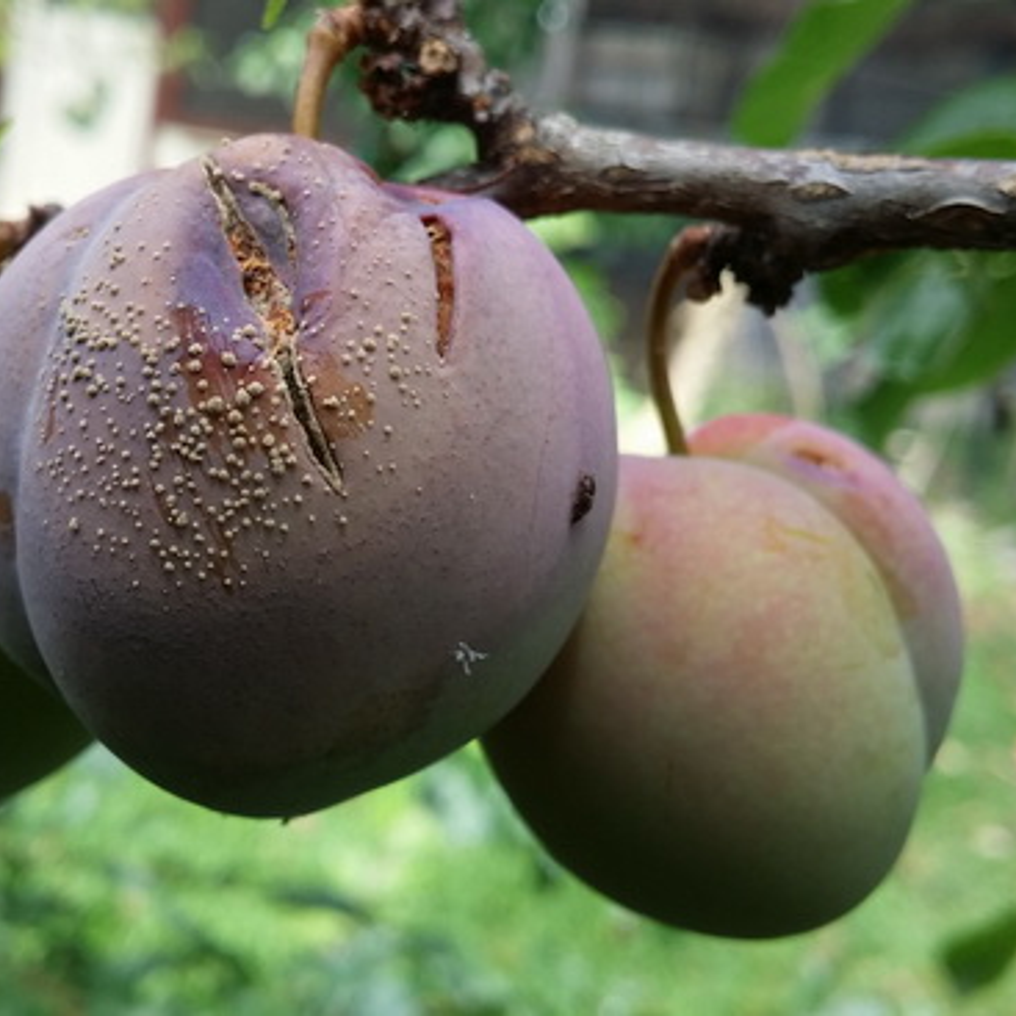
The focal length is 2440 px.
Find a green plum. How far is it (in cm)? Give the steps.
Position in the image: (740, 693)
Endpoints: (657, 914), (834, 438)
Apparent span = √((834 − 657)² + (914 − 438)²) = 508 px
Real span ≈ 3.7 cm
Distance from the camera = focal length × real span ÷ apparent span = 2440 × 3.7 ÷ 508 = 17.8 cm
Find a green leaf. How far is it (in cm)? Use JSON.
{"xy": [992, 314], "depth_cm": 24.7}
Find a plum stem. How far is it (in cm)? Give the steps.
Position in the image: (660, 316)
Endpoints: (665, 447), (685, 228)
Apparent span = √((685 − 665)² + (447 − 228)²) = 220 px
Real span ≈ 1.8 cm
Distance from the camera = focal length × real span ÷ apparent span = 2440 × 1.8 ÷ 220 = 20.0 cm
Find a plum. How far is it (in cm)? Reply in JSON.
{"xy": [280, 469], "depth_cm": 14.9}
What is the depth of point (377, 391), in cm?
15.1
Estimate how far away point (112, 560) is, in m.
0.151
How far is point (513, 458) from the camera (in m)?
0.155
